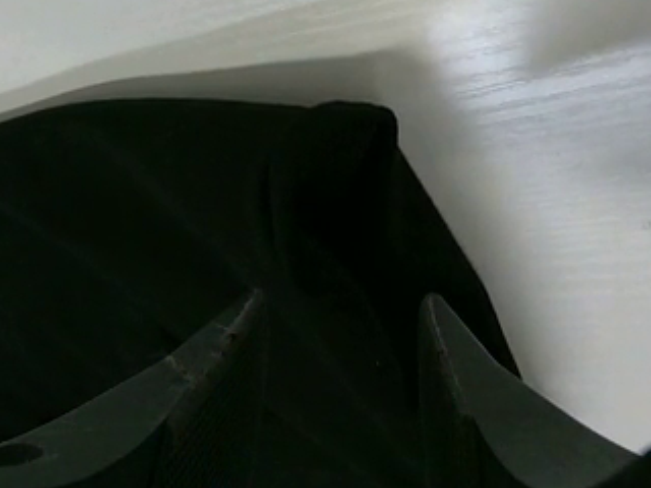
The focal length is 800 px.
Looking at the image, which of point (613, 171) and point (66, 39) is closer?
point (613, 171)

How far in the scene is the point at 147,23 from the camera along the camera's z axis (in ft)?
0.623

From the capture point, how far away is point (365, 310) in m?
0.197

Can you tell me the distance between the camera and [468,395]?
96 millimetres

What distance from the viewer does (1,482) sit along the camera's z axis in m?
0.065

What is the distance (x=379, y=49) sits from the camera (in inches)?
6.71

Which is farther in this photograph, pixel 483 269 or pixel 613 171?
pixel 483 269

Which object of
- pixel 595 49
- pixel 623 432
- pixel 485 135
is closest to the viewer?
pixel 595 49

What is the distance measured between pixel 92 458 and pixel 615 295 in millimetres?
148

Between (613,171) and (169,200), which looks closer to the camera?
(613,171)

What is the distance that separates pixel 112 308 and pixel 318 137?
0.122 meters

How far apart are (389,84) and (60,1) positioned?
85 millimetres

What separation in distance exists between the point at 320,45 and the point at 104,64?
62 millimetres

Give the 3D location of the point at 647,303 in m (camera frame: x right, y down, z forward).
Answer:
(0.078, 0.015, 0.190)

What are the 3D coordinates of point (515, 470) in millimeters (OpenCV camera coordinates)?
(17, 20, 70)

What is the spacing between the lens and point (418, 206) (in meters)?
0.191

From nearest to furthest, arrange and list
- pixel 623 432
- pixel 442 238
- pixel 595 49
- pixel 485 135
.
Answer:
1. pixel 595 49
2. pixel 485 135
3. pixel 442 238
4. pixel 623 432

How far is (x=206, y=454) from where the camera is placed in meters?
0.105

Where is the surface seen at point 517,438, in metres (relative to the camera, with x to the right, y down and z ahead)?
(0.020, 0.020, 0.083)

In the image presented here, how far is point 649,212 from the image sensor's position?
17.2 centimetres

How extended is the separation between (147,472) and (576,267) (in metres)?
0.137

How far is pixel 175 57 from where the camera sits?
19.4 cm
